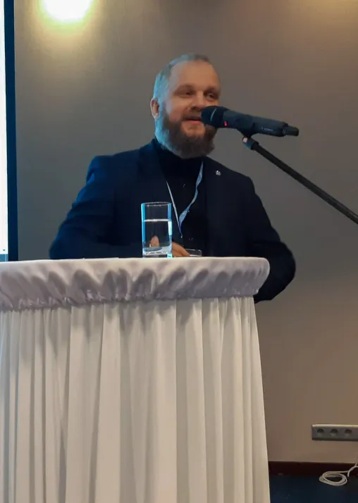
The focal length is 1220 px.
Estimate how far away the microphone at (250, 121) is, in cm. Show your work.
Edge pixels: (200, 113), (296, 136)
True size across the line of sight ≈ 33.3 cm
Apparent size = √((296 − 200)² + (136 − 113)²) = 99 px
Depth = focal length × true size / apparent size = 1220 × 33.3 / 99 = 410.4 cm
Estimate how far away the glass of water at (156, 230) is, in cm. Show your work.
Edge pixels: (156, 202), (158, 257)
True size across the line of sight ≈ 17.9 cm
Apparent size = √((158 − 156)² + (257 − 202)²) = 55 px
Depth = focal length × true size / apparent size = 1220 × 17.9 / 55 = 397.1 cm
